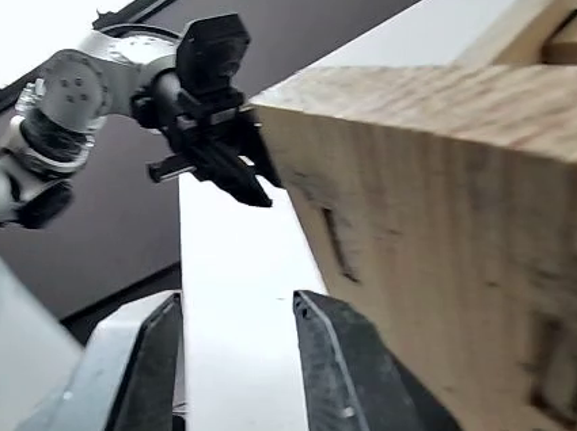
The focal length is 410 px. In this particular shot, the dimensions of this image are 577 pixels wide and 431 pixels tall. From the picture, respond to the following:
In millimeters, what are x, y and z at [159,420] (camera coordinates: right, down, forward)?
(-25, 39, 72)

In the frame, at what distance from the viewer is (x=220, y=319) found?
0.43m

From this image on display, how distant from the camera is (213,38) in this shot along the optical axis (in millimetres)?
289

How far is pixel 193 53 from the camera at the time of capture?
0.29m

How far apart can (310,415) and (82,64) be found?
347mm

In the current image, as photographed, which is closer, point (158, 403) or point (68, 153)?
point (158, 403)

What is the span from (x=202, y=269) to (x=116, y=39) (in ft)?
0.87

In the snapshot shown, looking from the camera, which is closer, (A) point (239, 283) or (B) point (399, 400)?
(B) point (399, 400)

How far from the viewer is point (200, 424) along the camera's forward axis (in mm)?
328

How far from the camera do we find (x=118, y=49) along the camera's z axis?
1.128ft

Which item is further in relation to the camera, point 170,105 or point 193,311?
point 193,311

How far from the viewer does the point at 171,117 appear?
311 mm

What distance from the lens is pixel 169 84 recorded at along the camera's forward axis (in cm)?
32.6

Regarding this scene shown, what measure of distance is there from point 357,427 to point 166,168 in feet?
0.88

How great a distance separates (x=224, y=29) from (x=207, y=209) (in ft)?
1.21

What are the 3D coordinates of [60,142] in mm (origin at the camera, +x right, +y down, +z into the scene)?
(-208, -66, 375)

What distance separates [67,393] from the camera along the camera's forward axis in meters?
0.06

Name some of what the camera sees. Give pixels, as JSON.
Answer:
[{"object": "board", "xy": [463, 201]}]
